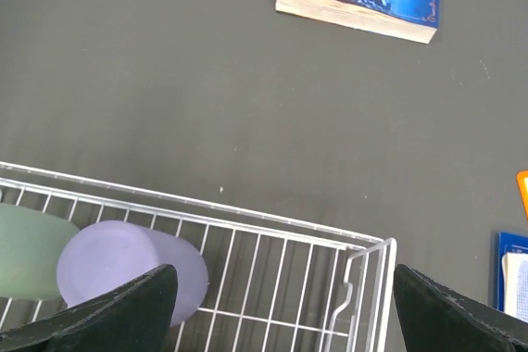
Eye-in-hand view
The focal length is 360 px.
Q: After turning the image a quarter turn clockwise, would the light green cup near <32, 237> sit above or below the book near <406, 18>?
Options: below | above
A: above
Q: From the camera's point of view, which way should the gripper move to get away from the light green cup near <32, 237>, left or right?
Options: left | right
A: right
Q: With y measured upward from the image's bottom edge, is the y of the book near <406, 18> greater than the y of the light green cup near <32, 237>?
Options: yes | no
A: yes
